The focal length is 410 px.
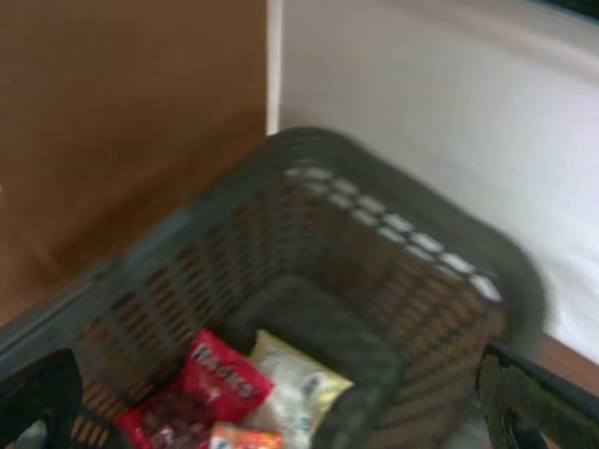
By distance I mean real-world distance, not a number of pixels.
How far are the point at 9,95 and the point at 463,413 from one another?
454 millimetres

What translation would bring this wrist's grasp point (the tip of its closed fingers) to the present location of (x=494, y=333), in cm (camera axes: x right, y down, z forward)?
(18.3, 6.6, 28.0)

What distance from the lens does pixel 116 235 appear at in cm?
53.0

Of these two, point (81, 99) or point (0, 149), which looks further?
point (81, 99)

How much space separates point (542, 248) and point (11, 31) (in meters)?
0.64

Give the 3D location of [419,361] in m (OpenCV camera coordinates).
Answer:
(0.150, 0.171, 0.511)

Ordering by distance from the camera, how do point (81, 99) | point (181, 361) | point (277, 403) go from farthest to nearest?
1. point (181, 361)
2. point (277, 403)
3. point (81, 99)

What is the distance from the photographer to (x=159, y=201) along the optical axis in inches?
22.35

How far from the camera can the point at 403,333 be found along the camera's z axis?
0.54 m

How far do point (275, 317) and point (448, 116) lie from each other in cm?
35.3

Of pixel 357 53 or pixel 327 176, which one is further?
pixel 357 53

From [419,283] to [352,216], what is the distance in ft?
0.35

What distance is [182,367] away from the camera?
1.656 feet

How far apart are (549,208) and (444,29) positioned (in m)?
0.26

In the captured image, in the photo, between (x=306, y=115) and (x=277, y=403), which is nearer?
(x=277, y=403)

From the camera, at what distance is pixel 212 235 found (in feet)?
1.35

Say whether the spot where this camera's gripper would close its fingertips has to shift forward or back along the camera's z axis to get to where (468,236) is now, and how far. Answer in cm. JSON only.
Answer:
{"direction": "forward", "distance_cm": 29.1}

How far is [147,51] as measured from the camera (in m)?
0.43

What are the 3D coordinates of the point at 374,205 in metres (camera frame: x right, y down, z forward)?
(0.080, -0.021, 0.439)

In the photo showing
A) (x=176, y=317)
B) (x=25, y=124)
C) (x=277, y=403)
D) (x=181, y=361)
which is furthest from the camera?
(x=181, y=361)

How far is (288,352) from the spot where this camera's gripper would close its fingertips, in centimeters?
43.8

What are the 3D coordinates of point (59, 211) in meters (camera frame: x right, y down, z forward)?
(-0.272, -0.015, 0.444)

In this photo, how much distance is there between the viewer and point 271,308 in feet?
1.91

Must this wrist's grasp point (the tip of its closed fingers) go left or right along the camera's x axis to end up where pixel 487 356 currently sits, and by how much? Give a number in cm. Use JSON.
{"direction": "right", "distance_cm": 4.8}

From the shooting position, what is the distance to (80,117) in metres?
0.41

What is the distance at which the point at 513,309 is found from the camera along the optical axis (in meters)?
0.36

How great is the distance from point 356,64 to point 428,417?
431mm
